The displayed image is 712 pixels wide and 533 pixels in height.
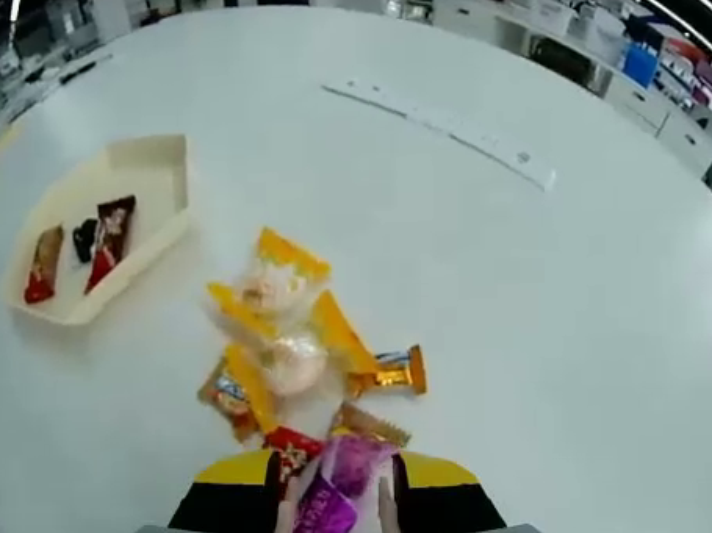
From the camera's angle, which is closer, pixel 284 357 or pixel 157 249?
pixel 284 357

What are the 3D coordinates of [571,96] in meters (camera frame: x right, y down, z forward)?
(0.448, -0.373, 0.519)

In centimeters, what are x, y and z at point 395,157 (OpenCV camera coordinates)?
(3.6, -10.2, 29.5)

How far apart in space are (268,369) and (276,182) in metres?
0.17

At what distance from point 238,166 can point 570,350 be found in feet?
1.00

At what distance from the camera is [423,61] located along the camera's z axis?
19.50 inches

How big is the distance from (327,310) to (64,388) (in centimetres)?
19.2

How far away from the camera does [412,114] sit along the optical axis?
35.1 centimetres

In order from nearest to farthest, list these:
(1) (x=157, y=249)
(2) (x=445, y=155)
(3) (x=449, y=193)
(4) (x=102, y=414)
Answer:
(4) (x=102, y=414) → (1) (x=157, y=249) → (3) (x=449, y=193) → (2) (x=445, y=155)

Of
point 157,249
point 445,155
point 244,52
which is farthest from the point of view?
point 244,52

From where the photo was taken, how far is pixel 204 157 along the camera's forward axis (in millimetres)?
292

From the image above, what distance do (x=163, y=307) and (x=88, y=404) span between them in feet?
0.28

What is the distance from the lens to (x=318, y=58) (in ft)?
1.56

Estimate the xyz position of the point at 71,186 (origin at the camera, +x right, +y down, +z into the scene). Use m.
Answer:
(-0.291, -0.097, 0.245)

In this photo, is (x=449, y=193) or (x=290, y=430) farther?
(x=449, y=193)

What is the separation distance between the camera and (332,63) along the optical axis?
0.46 metres

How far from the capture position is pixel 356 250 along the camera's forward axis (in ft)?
0.74

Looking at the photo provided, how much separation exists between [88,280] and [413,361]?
226 millimetres

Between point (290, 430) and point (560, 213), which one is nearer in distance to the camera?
point (290, 430)

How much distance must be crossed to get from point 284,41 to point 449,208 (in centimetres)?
56.4

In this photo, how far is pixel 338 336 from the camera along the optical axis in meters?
0.17

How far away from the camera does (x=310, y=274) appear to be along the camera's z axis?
19.9cm

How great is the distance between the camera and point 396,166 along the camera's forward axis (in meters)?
0.29
